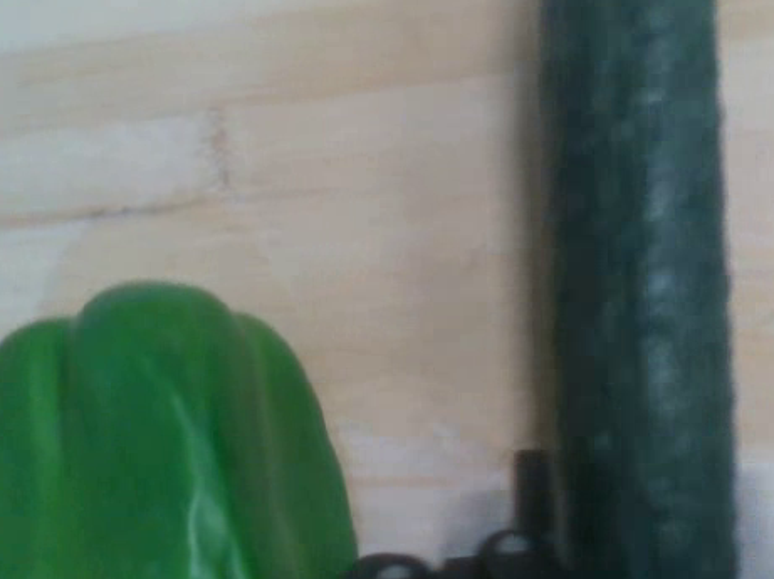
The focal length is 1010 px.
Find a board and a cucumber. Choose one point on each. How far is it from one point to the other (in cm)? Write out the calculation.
Board: at (371, 178), depth ≈ 24.6 cm
Cucumber: at (638, 262), depth ≈ 17.2 cm
Difference in the image plane ≈ 5.9 cm
Depth difference = 24.6 - 17.2 = 7.4 cm
Straight-line distance = √(difference in the image plane² + depth difference²) = √(5.9² + 7.4²) = 9.5 cm
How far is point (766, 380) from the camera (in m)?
0.23
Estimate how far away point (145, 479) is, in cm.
17.9
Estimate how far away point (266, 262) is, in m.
0.24
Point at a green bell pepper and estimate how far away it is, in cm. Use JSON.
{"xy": [136, 499], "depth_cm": 17.9}
